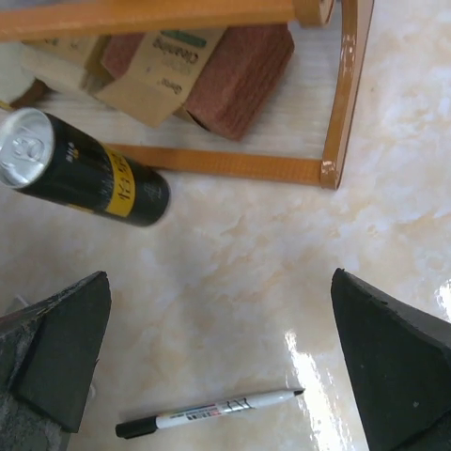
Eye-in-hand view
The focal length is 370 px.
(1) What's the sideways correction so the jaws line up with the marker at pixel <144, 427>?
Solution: Left by 0.070 meters.
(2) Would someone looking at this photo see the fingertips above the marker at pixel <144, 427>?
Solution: Yes.
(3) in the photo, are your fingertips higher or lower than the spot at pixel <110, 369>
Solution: Higher.
